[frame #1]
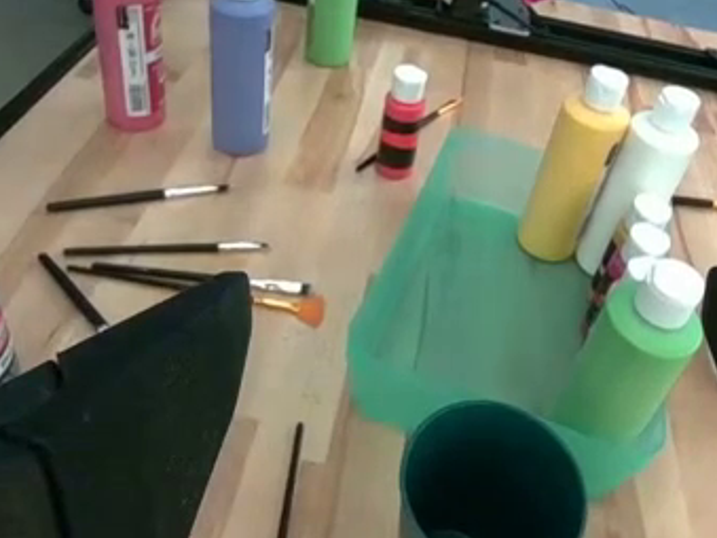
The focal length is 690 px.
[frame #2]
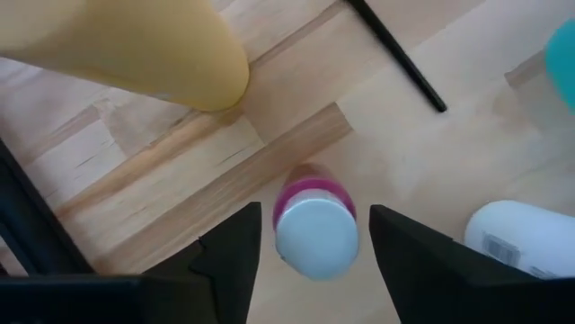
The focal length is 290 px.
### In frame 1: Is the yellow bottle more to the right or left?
Right

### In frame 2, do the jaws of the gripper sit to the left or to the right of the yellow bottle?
Right

